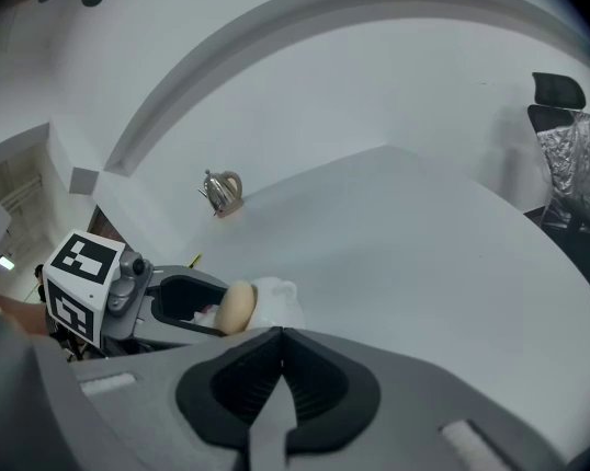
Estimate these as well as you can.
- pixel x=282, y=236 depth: 379 mm.
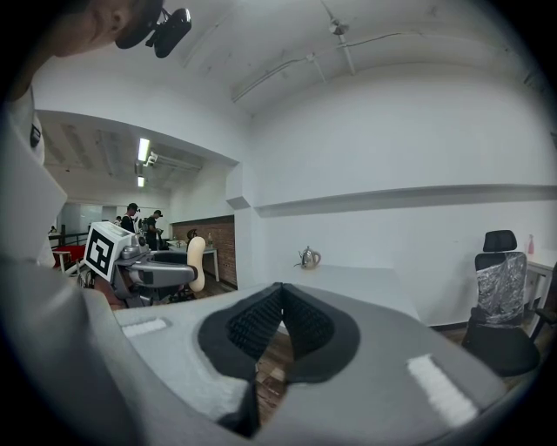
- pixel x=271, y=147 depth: 1573 mm.
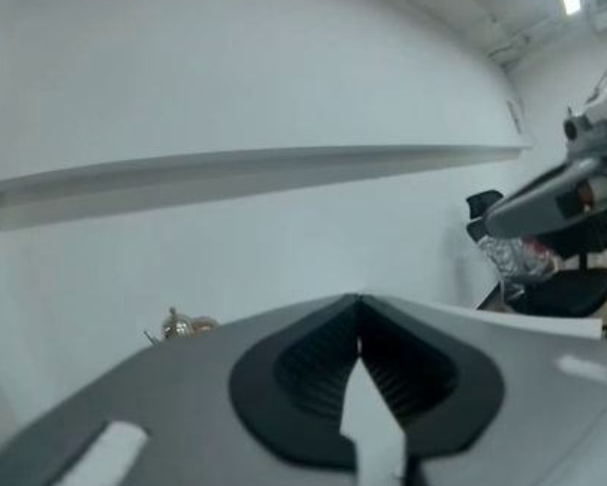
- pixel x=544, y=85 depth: 1613 mm.
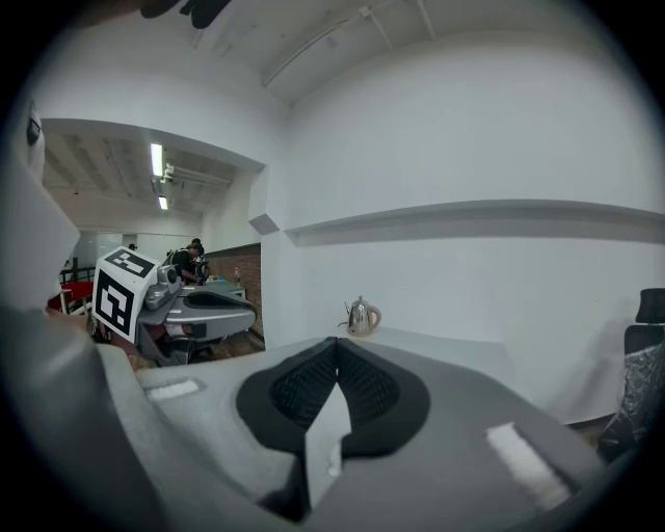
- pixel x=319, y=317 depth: 1274 mm.
